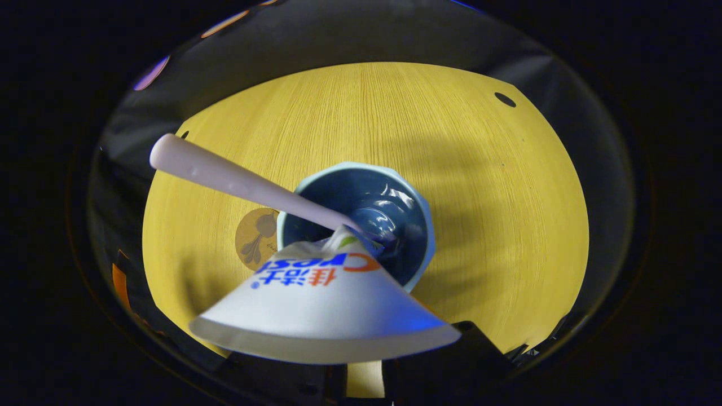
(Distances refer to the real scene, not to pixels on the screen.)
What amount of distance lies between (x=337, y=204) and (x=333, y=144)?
0.127 meters

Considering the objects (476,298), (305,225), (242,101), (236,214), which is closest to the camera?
(305,225)

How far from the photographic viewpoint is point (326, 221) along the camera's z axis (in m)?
0.096

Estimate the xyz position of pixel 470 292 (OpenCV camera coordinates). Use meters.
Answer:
(0.118, 0.104, 0.151)

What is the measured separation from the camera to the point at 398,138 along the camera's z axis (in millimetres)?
209

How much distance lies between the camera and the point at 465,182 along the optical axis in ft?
0.610

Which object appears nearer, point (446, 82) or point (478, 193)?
point (478, 193)

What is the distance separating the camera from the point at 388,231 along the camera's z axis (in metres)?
0.135

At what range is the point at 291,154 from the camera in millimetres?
215

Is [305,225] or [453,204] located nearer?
[305,225]

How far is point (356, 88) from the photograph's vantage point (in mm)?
249

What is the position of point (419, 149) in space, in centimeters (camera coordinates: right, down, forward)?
(7.1, -8.1, 20.3)

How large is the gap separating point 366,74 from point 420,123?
18.6 cm

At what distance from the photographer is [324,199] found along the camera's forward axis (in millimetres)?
111

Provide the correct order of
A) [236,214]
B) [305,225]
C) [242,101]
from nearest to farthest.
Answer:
[305,225], [236,214], [242,101]

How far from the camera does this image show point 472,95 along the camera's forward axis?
0.760ft

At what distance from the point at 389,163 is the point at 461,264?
150mm

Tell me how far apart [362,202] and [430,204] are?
0.293 feet

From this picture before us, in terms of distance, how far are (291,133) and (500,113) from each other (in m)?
0.363

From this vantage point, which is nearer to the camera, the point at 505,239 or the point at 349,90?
the point at 505,239

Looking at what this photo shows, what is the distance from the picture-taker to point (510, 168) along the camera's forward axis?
18.5cm

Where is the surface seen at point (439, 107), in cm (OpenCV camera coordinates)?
(12.1, -17.6, 22.3)

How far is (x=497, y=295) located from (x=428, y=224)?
0.585ft
